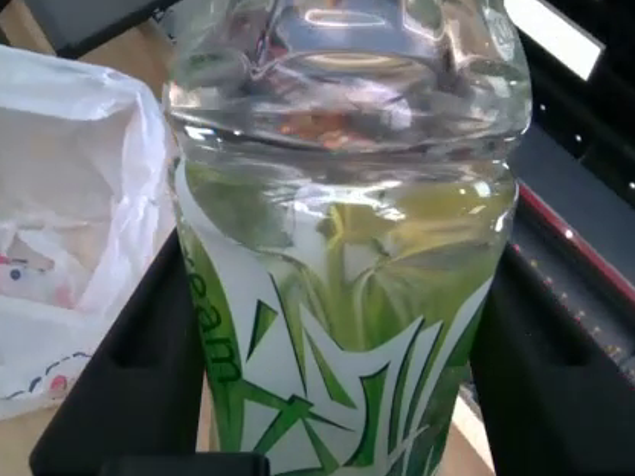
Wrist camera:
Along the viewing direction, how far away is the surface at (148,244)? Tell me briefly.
About 30.6 cm.
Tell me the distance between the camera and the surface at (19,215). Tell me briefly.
35.5 cm, roughly.
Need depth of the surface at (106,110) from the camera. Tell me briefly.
Estimated at 37.0 cm.
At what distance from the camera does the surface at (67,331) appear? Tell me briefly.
It's 22.7 cm away.
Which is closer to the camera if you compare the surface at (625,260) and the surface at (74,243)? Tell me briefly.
Should be the surface at (74,243).
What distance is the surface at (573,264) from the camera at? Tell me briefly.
It's 187.1 cm away.
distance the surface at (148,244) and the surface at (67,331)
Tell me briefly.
Best guess: 8.8 cm.
